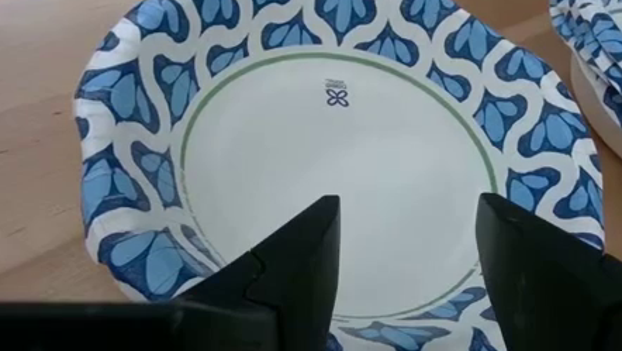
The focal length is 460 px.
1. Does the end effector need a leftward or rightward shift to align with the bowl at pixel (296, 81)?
Left
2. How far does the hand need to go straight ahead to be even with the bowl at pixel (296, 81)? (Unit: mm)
117mm
